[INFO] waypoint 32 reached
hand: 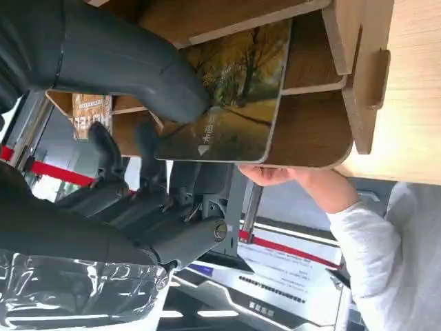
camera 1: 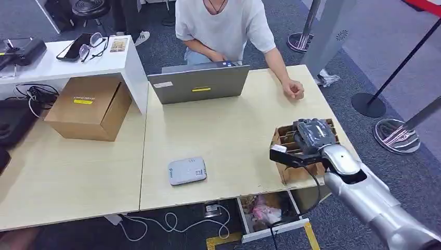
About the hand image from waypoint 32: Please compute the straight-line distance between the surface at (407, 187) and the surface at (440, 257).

17.1 cm

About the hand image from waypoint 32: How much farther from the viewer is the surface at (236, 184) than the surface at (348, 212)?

108.8 cm

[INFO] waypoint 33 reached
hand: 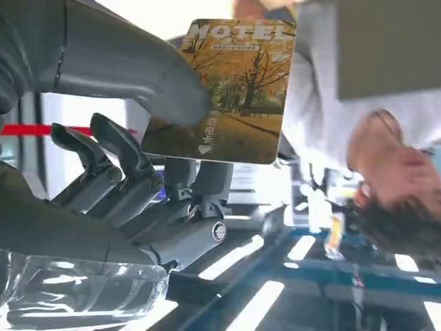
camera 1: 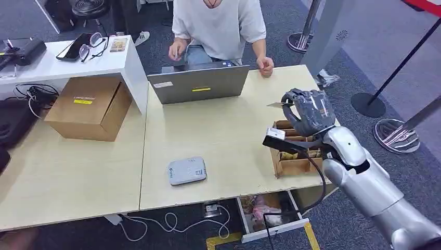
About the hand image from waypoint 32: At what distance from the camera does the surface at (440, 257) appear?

61.6 cm

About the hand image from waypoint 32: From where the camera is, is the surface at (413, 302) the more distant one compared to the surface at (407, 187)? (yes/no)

no

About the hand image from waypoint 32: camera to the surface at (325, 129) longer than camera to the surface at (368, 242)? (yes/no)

no

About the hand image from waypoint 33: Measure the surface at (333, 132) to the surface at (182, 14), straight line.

47.9 cm

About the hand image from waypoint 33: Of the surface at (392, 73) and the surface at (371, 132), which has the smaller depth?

the surface at (392, 73)

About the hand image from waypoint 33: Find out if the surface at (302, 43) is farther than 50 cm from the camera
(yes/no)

yes

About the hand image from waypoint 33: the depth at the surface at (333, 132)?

79.8 cm

